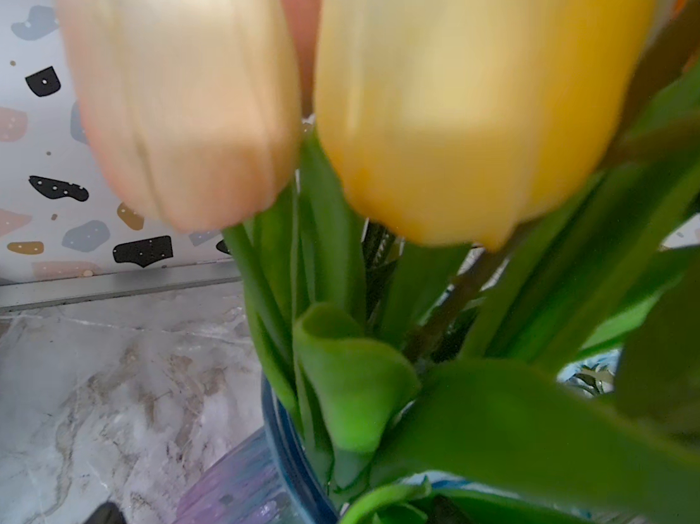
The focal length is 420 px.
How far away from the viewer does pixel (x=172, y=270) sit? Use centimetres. 39.8 centimetres.
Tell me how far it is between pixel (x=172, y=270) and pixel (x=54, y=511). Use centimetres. Approximately 21.7 centimetres.
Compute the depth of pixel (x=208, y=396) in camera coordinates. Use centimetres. 32.3 centimetres from the camera.
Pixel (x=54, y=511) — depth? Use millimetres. Estimated at 229 millimetres.
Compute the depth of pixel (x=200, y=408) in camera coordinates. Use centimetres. Depth: 31.3 centimetres.
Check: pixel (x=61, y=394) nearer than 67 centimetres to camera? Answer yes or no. yes
